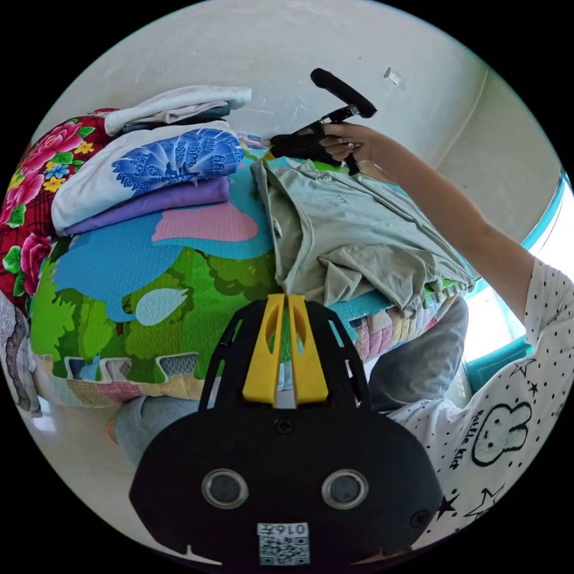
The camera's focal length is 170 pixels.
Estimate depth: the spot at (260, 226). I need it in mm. around 312 millimetres
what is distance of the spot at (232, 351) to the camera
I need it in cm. around 7.7 centimetres
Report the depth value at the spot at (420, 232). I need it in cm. around 53.7 centimetres
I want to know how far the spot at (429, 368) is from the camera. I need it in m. around 0.404 metres
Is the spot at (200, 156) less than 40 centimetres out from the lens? yep
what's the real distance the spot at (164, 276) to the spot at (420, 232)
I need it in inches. around 32.3 inches
